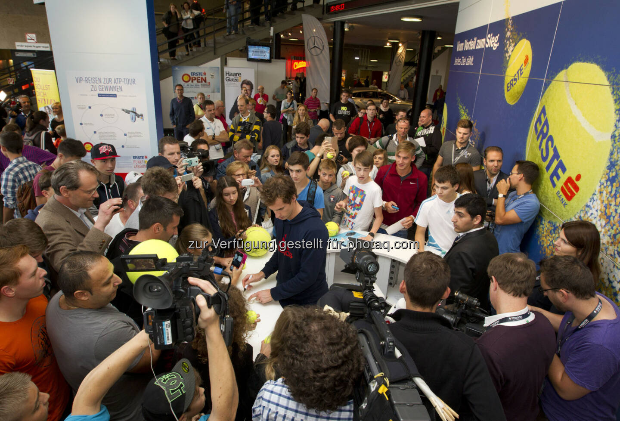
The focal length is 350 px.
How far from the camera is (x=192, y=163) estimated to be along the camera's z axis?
3285 mm

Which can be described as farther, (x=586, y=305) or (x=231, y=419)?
(x=586, y=305)

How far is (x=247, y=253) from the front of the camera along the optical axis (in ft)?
10.5

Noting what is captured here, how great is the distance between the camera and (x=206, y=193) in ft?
12.0

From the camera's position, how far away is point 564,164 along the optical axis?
3.00 m

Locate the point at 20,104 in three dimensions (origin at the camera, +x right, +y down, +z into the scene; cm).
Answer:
(-734, -269, 880)

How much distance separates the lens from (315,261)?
93.7 inches

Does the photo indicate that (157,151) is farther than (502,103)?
Yes

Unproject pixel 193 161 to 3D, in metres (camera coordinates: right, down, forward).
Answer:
(-1.10, -0.47, 3.28)

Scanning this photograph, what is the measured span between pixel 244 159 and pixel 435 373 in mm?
3425

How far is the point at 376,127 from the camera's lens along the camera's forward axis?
269 inches

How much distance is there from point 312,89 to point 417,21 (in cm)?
341

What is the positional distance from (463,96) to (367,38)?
12008 mm

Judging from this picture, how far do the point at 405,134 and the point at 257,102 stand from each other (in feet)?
17.6

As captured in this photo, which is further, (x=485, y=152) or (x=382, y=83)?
(x=382, y=83)

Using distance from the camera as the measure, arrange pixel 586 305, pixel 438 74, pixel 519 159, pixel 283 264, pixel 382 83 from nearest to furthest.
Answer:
pixel 586 305 → pixel 283 264 → pixel 519 159 → pixel 438 74 → pixel 382 83

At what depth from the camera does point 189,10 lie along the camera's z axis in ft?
33.6

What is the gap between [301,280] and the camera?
2.38m

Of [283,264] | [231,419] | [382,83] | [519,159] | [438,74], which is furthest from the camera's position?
[382,83]

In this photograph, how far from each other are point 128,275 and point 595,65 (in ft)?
11.8

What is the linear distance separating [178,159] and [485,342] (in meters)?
3.32

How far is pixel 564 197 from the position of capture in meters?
2.94

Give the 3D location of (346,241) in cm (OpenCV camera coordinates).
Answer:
(38, 31, 354)
